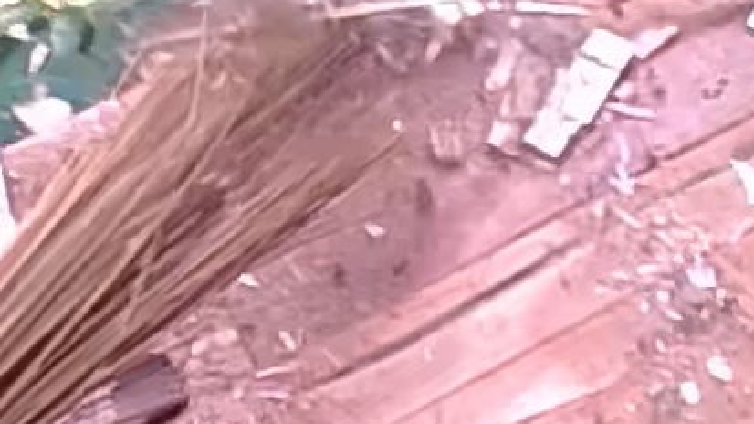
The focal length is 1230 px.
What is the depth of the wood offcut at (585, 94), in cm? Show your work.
Edges: (616, 33), (539, 155)
Actual size ≈ 12.8 cm
Size in the image = √((616 - 539)² + (155 - 33)²) = 144 px
Depth = focal length × actual size / size in the image = 1230 × 12.8 / 144 = 109.3 cm
